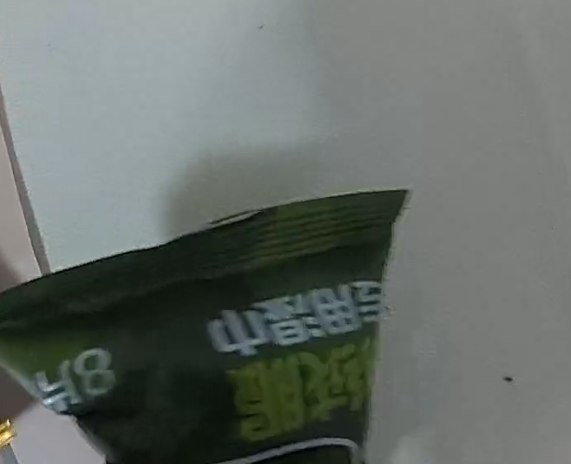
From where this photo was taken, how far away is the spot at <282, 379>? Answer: 3.1 inches.
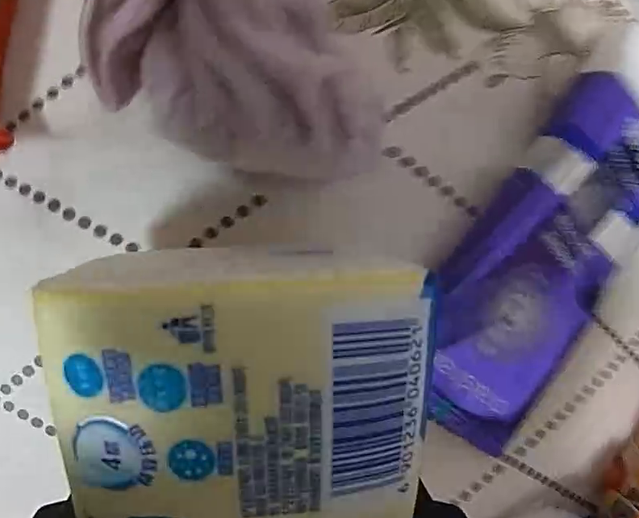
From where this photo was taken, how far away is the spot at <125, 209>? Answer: 4.0 inches.
